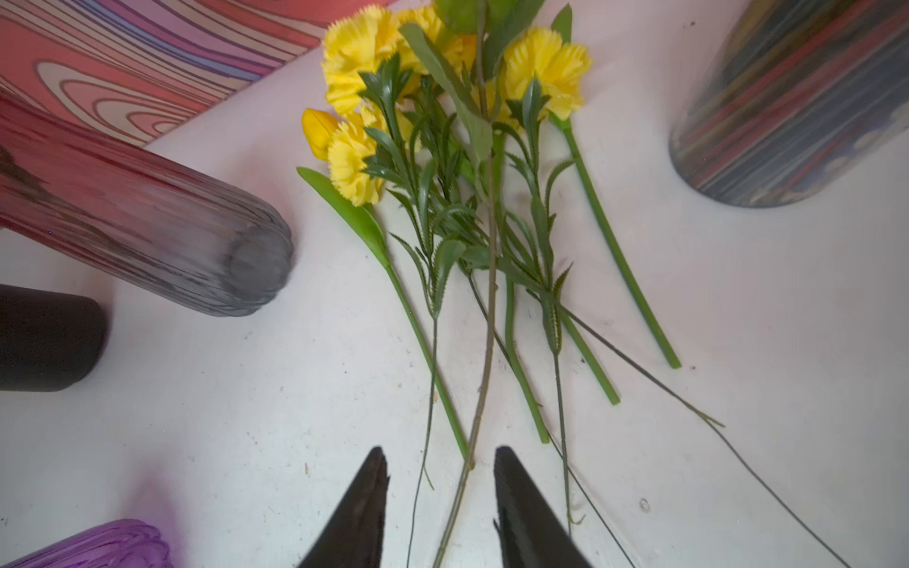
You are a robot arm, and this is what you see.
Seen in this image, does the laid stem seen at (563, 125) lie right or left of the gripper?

right

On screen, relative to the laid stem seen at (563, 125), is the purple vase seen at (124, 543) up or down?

down

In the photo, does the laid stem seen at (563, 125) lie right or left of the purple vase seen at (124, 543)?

right

